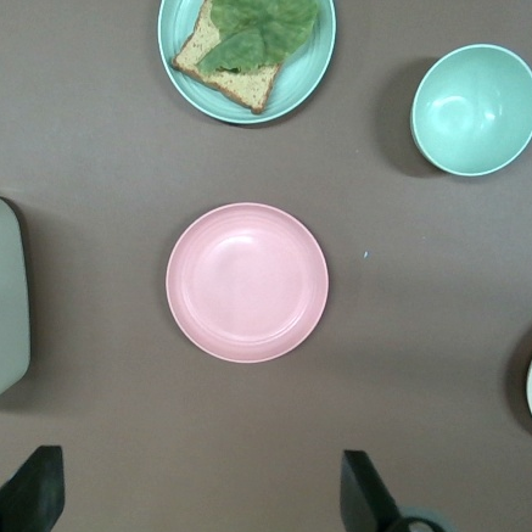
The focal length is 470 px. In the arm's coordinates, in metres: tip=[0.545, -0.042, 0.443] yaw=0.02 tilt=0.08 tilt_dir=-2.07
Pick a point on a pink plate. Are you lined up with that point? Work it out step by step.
Pink plate: at (247, 284)
Going straight down, the gripper lands at: (238, 292)
Error right in the picture ≈ 0.013 m
Error up in the picture ≈ 0.010 m
Picture right, in the arm's axes = (cos(yaw), sin(yaw)) = (cos(0.02), sin(0.02)) = (1.000, 0.020)
Picture up, in the arm's axes = (-sin(yaw), cos(yaw)) = (-0.020, 1.000)
Move = error right × picture right + error up × picture up = 0.013 × (1.000, 0.020) + 0.010 × (-0.020, 1.000) = (0.013, 0.010) m
Target = tip + move = (0.545, -0.042) + (0.013, 0.010) = (0.558, -0.032) m
Distance to move = √(0.013² + 0.010²) = 0.016 m
Lined up (within 0.02 m)? 0.016 < 0.02, so yes
